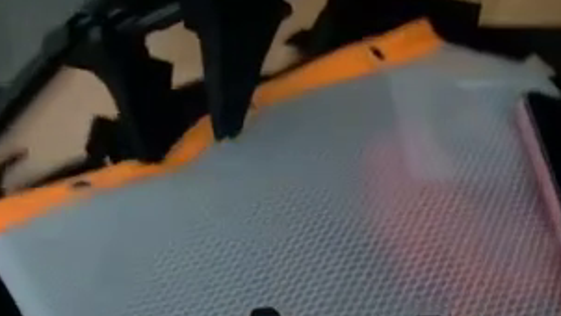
Q: Is the distance from the camera to the spot at (4, 60) greater than the distance to the spot at (495, 95)?
A: Yep.
Q: What's the distance from my viewpoint to the spot at (532, 255) (centimetres)?
A: 26.6
Q: Distance, the spot at (424, 160) to the spot at (495, 95) (centimetres)?
A: 7.2
